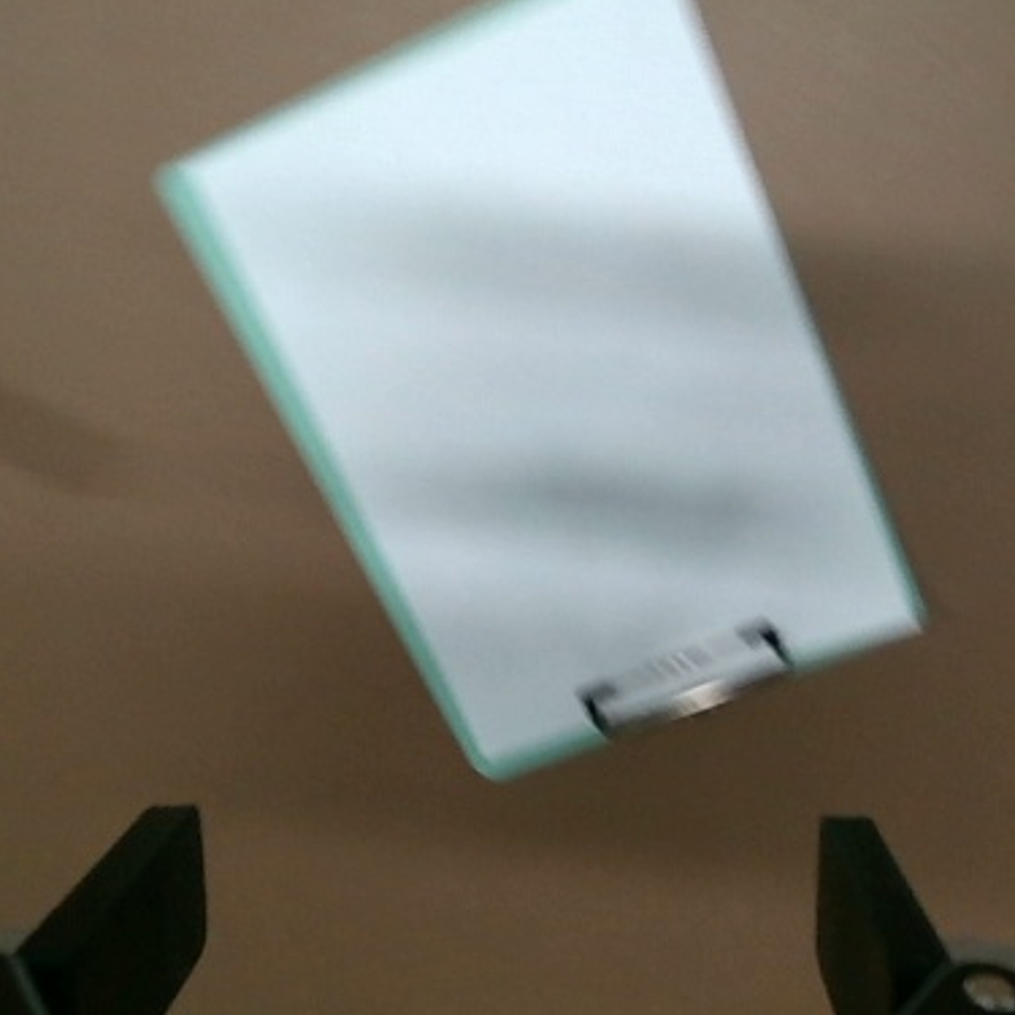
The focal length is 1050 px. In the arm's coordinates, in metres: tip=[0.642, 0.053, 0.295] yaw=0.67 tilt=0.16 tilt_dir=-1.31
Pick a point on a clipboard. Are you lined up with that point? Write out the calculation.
Clipboard: pixel (493, 258)
Where the gripper would land: (598, 422)
Error right in the image ≈ -0.042 m
Error up in the image ≈ 0.069 m
Image right, in the arm's axes = (cos(yaw), sin(yaw)) = (cos(0.67), sin(0.67)) = (0.784, 0.621)
Image up, in the arm's axes = (-sin(yaw), cos(yaw)) = (-0.621, 0.784)
Move = error right × image right + error up × image up = -0.042 × (0.784, 0.621) + 0.069 × (-0.621, 0.784) = (-0.076, 0.028) m
Target = tip + move = (0.642, 0.053) + (-0.076, 0.028) = (0.566, 0.081) m
Length of the move = √((-0.076)² + 0.028²) = 0.081 m
Lined up (within 0.02 m)? 0.081 ≥ 0.02, so no
